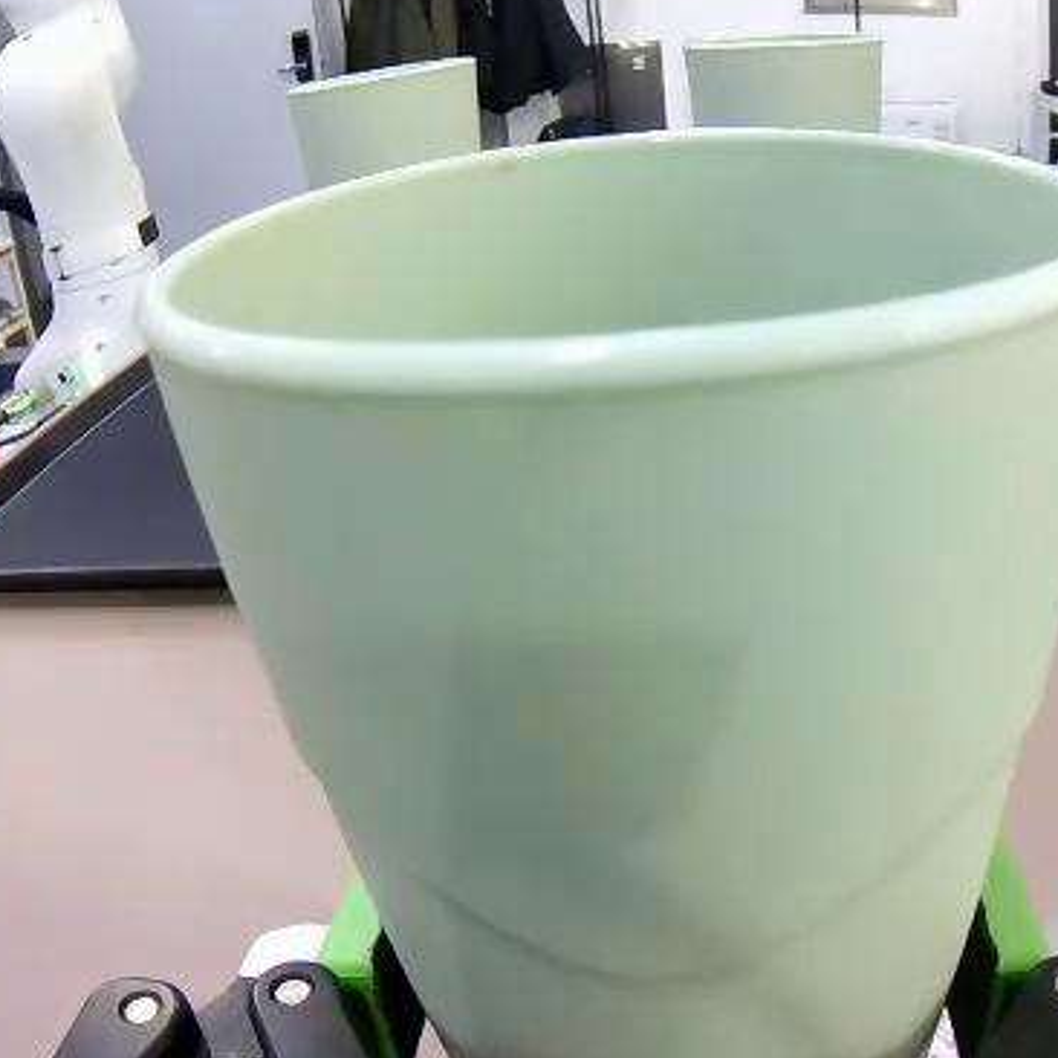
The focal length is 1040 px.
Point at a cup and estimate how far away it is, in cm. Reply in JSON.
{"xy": [640, 472], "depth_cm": 5.7}
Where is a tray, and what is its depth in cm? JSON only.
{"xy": [93, 510], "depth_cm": 42.0}
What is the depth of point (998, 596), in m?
0.07
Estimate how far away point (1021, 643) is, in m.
0.08
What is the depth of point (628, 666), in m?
0.06
